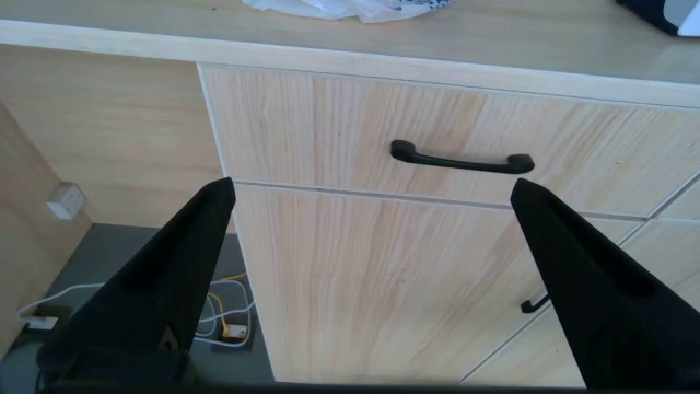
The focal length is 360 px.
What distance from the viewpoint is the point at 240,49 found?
248 millimetres

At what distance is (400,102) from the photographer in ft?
0.898

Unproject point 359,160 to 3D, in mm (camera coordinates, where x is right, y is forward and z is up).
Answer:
(9, 321, 38)

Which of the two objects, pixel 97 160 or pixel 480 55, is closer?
pixel 480 55

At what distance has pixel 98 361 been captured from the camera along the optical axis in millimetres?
61

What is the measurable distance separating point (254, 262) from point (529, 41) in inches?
14.97

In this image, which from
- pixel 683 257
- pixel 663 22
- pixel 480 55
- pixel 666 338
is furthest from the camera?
pixel 683 257

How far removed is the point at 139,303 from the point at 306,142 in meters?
0.246

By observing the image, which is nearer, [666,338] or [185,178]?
[666,338]

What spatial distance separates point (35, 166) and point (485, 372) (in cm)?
126.8

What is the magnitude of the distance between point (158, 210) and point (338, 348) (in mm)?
817

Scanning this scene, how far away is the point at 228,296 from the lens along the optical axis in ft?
3.732

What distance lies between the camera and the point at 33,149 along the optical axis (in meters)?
0.985

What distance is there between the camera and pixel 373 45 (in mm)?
259

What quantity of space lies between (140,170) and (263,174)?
0.892m

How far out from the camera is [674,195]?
34.0 centimetres

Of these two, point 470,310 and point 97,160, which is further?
point 97,160

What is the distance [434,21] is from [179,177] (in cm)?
97.0

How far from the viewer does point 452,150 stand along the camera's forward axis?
30.8 cm

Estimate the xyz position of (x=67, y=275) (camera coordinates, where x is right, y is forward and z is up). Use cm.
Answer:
(-88.8, 113.9, -22.7)

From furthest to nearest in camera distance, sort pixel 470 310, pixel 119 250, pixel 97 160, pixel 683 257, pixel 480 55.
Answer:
pixel 119 250, pixel 97 160, pixel 470 310, pixel 683 257, pixel 480 55

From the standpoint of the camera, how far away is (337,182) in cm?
34.4

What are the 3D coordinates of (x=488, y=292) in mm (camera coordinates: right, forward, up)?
(194, 505, -125)
